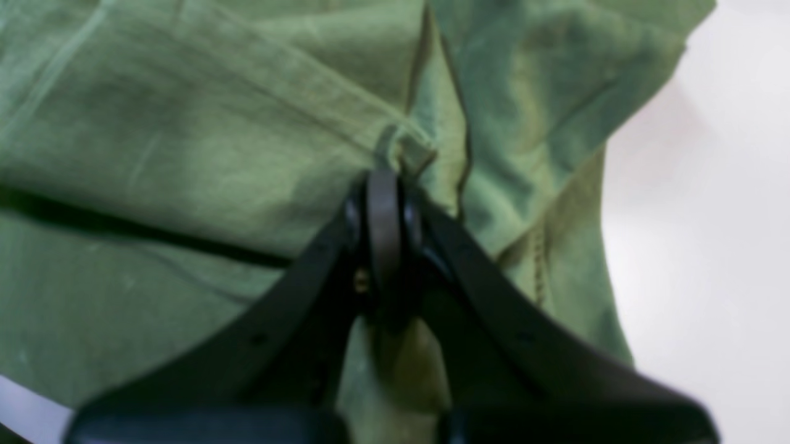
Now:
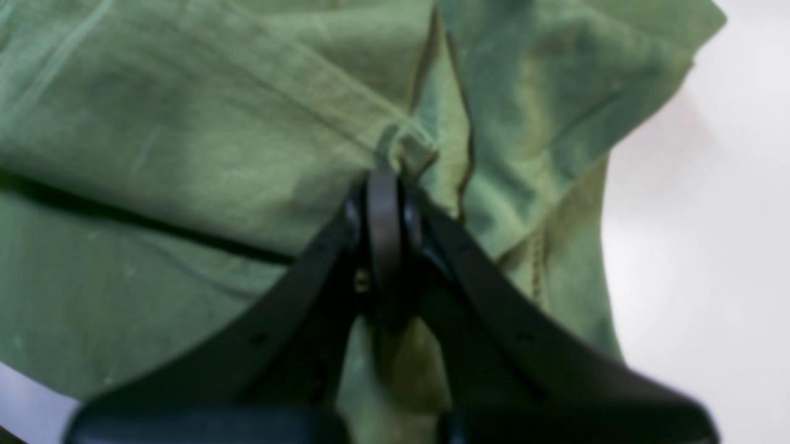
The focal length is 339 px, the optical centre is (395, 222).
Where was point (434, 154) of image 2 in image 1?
[433, 153]
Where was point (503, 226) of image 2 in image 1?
[502, 222]
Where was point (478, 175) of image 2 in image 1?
[475, 172]
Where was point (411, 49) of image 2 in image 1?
[404, 48]
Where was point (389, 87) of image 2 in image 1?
[386, 81]
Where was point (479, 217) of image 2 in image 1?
[478, 214]
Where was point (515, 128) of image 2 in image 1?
[510, 122]
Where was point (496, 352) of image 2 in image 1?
on the gripper
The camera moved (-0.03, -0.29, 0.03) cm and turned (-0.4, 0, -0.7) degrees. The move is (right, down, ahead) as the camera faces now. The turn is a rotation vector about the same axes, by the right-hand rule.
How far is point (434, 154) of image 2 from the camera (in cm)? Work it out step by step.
Same point in image 1: (433, 153)
Lens distortion: small
Corrected for the turn = (433, 153) rotated by (0.4, 0, 0.7) degrees = (434, 151)
Parallax in y = 151 - 154 = -3 px, too small to triangulate
Estimated depth ≈ 11.1 cm
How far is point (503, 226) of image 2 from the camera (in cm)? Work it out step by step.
Same point in image 1: (502, 222)
Lens distortion: small
Corrected for the turn = (502, 222) rotated by (0.4, 0, 0.7) degrees = (502, 221)
Parallax in y = 221 - 226 = -5 px, too small to triangulate
Estimated depth ≈ 11.1 cm
